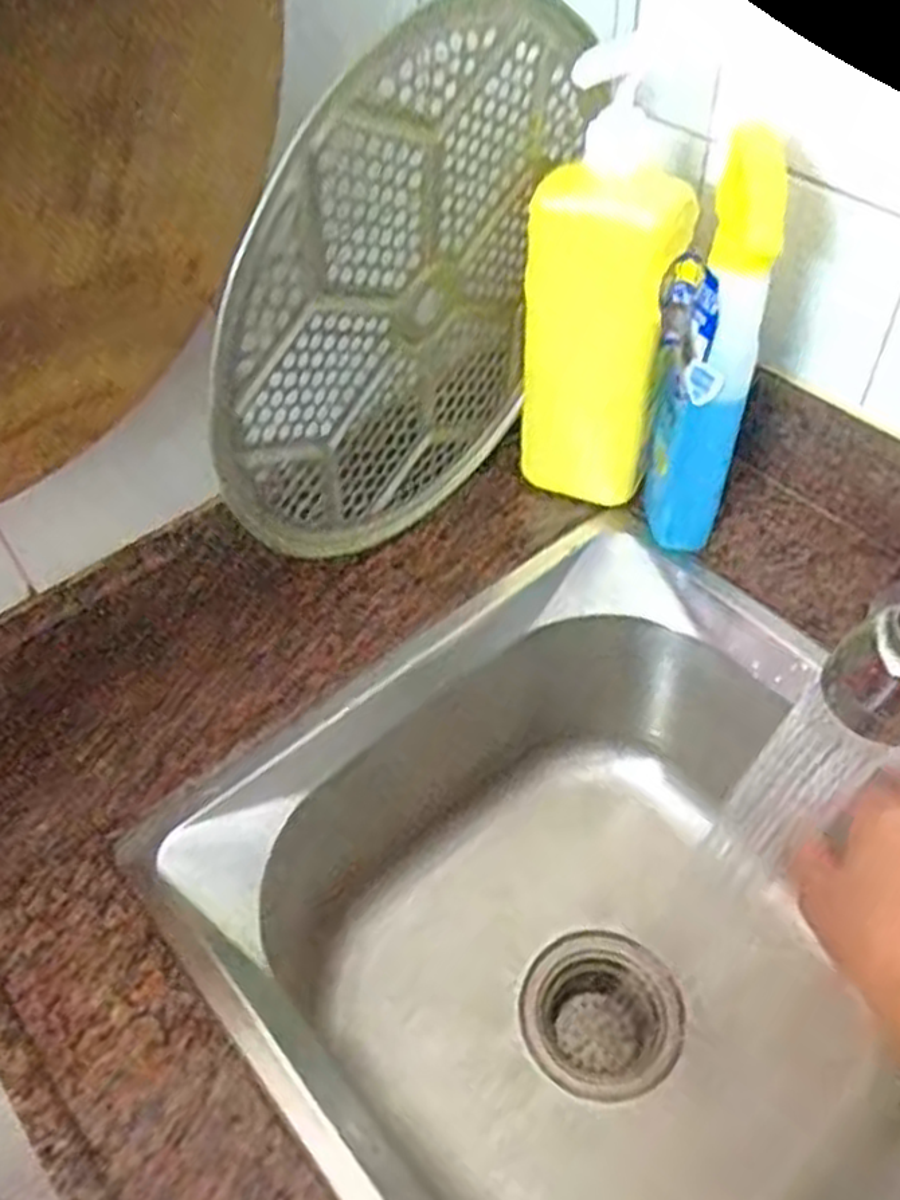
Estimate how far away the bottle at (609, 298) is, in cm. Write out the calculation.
Endpoints: (645, 38), (546, 492)
Real size: about 28.1 cm
Size in the image = sqrt((645 - 546)^2 + (492 - 38)^2) = 465 px
Focal length: about 950 px
Distance = focal length * real size / size in the image = 950 * 28.1 / 465 = 57.4 cm
